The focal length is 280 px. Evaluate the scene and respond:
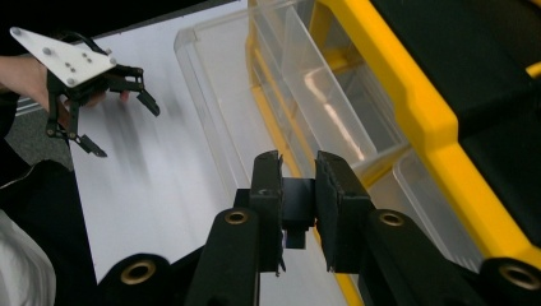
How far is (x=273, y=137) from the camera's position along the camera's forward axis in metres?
0.459

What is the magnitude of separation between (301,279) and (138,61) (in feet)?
1.554

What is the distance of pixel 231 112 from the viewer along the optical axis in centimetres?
48.7

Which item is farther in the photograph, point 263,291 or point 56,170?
point 56,170

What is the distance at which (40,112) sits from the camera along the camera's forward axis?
122.7 centimetres

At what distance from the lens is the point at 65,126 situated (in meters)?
0.361

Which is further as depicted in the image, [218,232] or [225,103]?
[225,103]

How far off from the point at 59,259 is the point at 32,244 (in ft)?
0.147

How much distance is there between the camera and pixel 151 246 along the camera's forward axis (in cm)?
39.9

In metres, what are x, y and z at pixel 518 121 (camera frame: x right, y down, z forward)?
(0.123, -0.015, 0.136)

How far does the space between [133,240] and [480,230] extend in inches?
16.35

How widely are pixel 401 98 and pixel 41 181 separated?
61.1 centimetres

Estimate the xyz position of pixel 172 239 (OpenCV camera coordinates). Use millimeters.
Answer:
(-142, 126, 404)

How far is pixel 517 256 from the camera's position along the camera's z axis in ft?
0.374

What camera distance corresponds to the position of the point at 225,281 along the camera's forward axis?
0.166ft

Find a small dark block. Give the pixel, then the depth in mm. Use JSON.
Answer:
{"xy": [294, 207], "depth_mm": 104}

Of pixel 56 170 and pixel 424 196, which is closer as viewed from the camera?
pixel 424 196

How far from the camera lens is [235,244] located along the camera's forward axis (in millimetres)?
61
